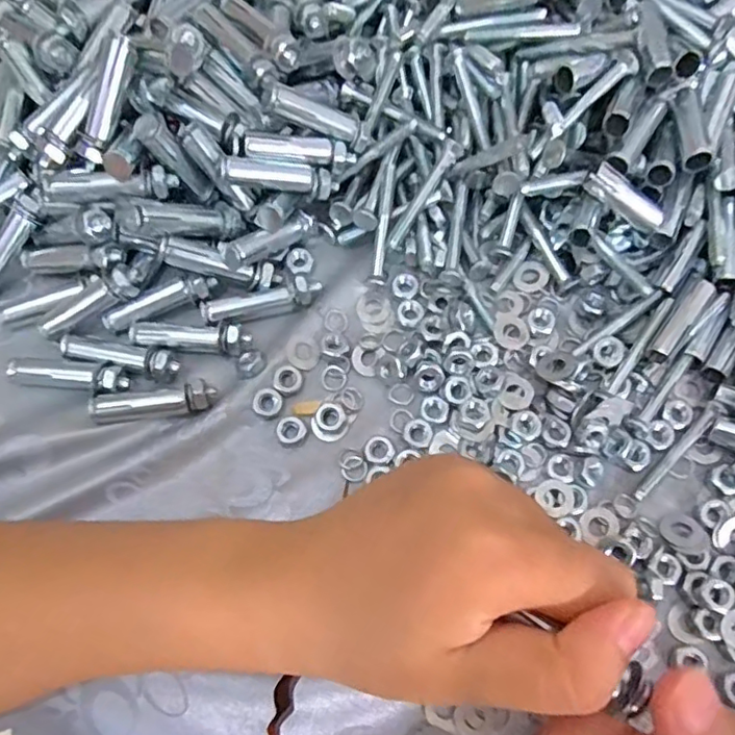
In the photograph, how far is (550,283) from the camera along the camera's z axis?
0.996ft

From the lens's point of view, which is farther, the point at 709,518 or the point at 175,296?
the point at 175,296

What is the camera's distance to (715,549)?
24.9 centimetres

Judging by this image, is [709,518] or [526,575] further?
[709,518]

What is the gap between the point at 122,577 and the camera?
197 millimetres

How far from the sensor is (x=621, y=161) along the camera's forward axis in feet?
0.923

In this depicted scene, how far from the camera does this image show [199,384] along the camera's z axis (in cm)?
27.2

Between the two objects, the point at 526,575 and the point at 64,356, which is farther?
the point at 64,356

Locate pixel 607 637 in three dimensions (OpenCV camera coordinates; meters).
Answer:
(0.058, 0.066, 0.140)

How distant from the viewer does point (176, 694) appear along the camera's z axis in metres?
0.222

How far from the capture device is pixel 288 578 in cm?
17.7

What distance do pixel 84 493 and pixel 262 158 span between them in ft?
0.552

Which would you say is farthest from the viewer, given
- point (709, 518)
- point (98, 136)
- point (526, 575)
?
point (98, 136)

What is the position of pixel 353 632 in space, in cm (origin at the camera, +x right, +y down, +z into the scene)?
(-0.4, 7.4, 16.0)

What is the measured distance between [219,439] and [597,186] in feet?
0.657

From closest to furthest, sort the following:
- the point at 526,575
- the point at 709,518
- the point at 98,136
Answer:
the point at 526,575
the point at 709,518
the point at 98,136

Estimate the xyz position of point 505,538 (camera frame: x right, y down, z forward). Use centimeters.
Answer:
(3.5, 4.4, 14.9)

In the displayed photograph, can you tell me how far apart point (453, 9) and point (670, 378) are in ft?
0.659

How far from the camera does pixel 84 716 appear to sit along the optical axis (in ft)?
0.738

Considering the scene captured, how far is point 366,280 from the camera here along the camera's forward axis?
30.3 centimetres

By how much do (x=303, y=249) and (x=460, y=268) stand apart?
0.076 m

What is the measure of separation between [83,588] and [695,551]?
0.783ft
